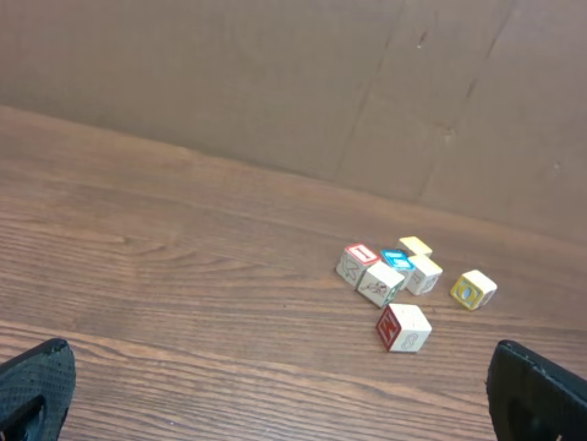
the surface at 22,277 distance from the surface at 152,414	15.5 centimeters
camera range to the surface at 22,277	29.7 centimeters
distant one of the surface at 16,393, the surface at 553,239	the surface at 553,239
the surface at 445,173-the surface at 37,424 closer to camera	the surface at 37,424
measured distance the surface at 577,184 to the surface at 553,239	10.0 centimeters
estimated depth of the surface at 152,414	24.0 centimeters
